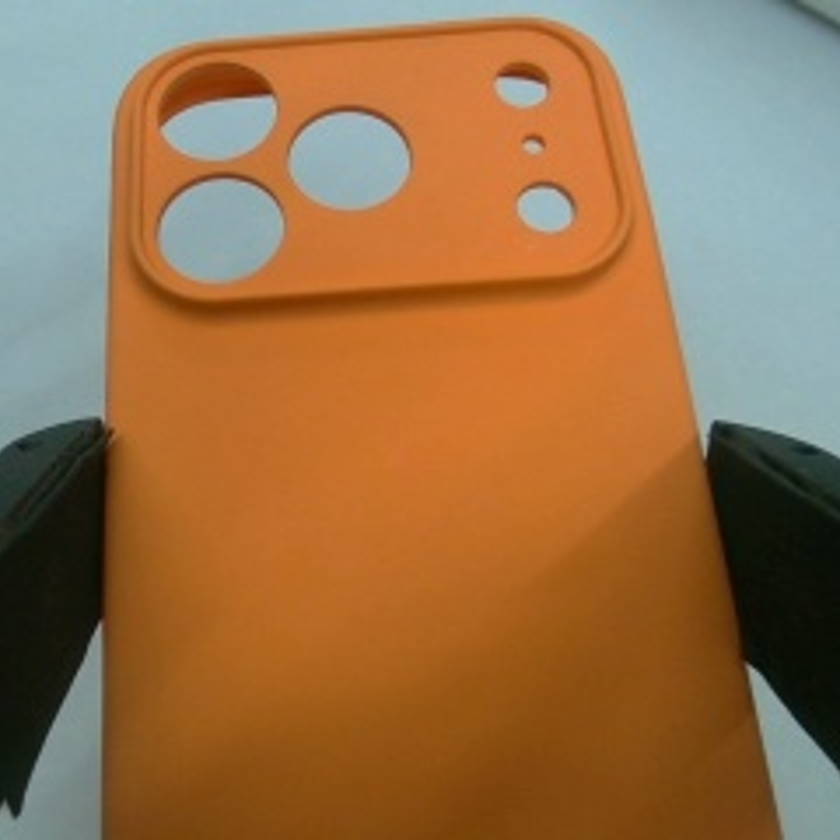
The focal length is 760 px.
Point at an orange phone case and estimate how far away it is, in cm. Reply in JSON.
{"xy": [421, 638], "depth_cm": 8.0}
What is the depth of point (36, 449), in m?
0.08
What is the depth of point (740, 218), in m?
0.22
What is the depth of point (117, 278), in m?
0.09
